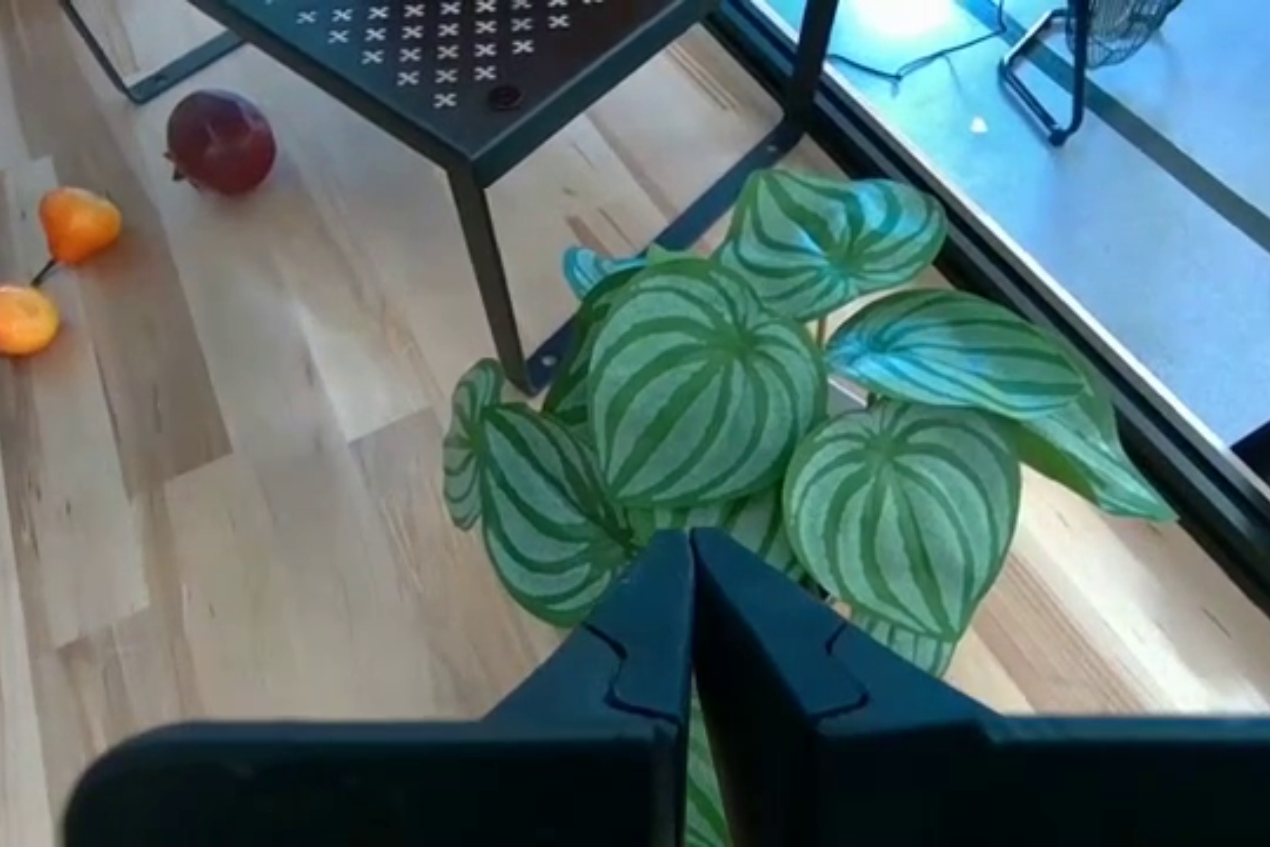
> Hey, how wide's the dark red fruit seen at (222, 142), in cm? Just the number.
4.8
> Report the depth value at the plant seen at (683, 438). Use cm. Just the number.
18.0
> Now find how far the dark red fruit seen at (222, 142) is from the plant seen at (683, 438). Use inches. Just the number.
12.3
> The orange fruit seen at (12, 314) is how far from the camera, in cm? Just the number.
33.0
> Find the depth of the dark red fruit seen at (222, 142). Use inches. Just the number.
14.4
